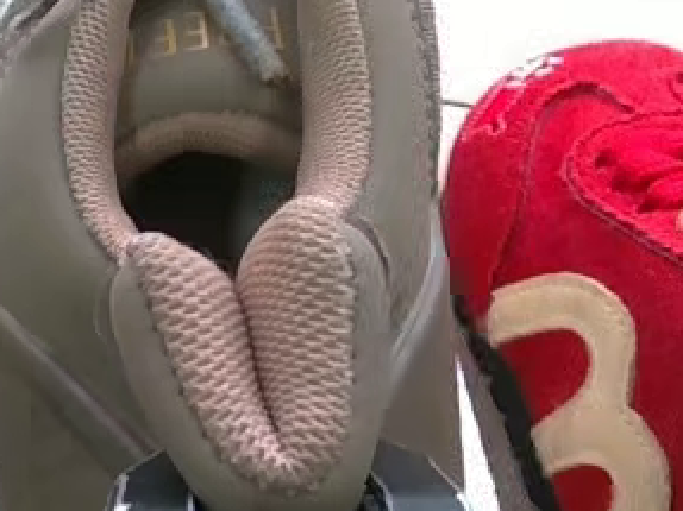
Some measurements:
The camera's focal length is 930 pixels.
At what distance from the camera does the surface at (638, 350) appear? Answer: 0.155 m
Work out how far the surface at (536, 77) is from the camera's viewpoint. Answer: 0.197 m
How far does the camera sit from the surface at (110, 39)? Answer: 0.103 m
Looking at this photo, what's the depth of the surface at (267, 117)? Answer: 0.108 m
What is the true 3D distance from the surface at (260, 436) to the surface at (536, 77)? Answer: 0.141 m
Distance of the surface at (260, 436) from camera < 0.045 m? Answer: nope
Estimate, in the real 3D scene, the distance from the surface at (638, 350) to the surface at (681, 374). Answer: 0.009 m
